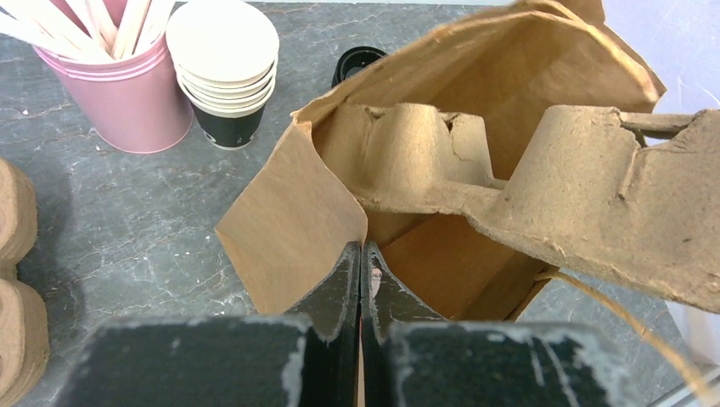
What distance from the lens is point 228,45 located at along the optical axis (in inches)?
12.20

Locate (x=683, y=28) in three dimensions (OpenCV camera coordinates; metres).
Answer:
(0.462, -0.256, 0.530)

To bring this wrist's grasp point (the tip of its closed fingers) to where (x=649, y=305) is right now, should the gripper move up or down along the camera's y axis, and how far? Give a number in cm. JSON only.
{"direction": "down", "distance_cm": 14.1}

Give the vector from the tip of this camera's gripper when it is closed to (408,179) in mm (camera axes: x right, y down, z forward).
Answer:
(20, -29, 2)

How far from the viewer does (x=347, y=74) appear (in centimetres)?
48.9

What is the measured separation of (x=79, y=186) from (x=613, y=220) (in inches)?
18.47

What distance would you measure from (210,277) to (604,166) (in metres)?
0.39

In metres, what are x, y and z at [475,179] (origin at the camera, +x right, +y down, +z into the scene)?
(0.049, -0.011, 0.166)

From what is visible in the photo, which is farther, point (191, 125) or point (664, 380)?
point (664, 380)

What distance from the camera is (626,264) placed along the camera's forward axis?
96 millimetres

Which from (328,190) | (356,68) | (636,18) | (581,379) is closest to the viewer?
(581,379)

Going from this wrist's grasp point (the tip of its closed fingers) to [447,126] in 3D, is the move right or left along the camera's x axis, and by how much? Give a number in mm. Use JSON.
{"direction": "right", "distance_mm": 38}

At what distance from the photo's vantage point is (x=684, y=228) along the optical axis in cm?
9.1

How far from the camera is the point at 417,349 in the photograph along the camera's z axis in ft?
0.10

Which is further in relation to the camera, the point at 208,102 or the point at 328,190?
the point at 208,102

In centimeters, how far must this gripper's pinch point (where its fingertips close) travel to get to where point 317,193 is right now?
2.9

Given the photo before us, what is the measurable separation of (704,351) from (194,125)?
826 millimetres

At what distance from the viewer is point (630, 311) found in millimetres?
557

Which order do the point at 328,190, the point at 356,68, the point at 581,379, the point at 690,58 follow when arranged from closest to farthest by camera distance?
the point at 581,379, the point at 328,190, the point at 356,68, the point at 690,58

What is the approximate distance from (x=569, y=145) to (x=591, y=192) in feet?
0.06

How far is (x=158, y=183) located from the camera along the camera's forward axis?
0.41m

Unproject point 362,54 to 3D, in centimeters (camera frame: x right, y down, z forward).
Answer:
(-0.5, -19.9, 48.6)

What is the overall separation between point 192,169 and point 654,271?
0.44m

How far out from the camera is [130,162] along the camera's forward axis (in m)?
0.41

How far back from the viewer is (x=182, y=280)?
387 millimetres

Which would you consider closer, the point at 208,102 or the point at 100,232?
the point at 208,102

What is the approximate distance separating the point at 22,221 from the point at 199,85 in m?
0.19
